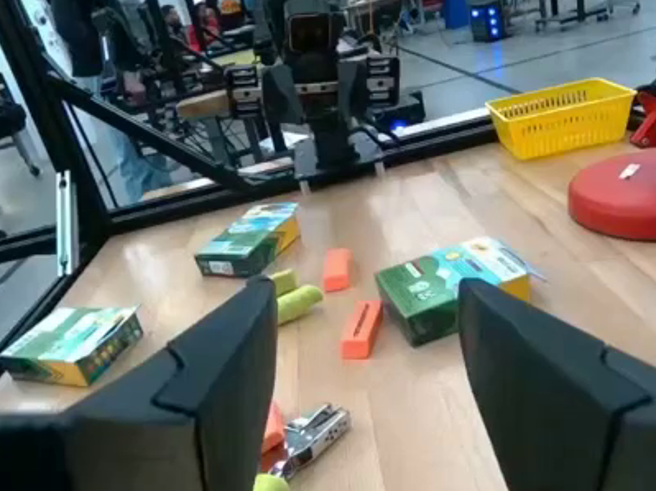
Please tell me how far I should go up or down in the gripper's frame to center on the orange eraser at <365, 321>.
Down by 16.4 centimetres.
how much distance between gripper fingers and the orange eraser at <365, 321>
30.3 centimetres.
